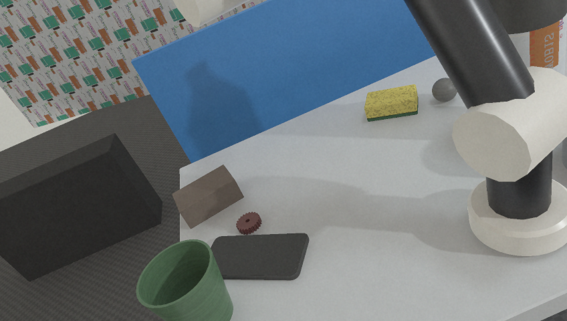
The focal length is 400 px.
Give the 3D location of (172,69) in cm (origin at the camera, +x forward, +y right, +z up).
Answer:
(87.0, -24.4, 20.0)

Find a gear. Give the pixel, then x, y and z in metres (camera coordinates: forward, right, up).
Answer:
(249, 223), at (0.578, -0.050, -0.091)

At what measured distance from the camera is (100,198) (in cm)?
219.8

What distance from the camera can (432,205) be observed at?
0.497m

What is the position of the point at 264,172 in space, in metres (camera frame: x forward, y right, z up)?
(0.690, -0.033, -0.020)

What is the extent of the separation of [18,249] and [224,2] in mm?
2403

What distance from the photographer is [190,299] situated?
0.403 metres

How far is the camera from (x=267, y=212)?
1.961ft

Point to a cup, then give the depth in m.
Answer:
(181,278), 0.484 m

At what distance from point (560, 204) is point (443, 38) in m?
0.209

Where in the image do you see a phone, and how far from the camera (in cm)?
(261, 256), 51.8 cm

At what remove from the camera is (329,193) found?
584 mm

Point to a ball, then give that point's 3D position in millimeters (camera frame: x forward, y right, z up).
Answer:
(444,90), at (644, 261, 113)

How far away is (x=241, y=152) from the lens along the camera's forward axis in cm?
77.5

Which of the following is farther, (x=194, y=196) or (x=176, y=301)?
(x=194, y=196)

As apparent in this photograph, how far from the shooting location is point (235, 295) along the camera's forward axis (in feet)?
1.611

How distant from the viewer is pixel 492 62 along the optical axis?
0.331 metres

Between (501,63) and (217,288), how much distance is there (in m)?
0.352

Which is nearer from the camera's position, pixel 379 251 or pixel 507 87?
pixel 507 87

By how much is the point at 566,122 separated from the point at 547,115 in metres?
0.024

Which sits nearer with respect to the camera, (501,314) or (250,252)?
(501,314)
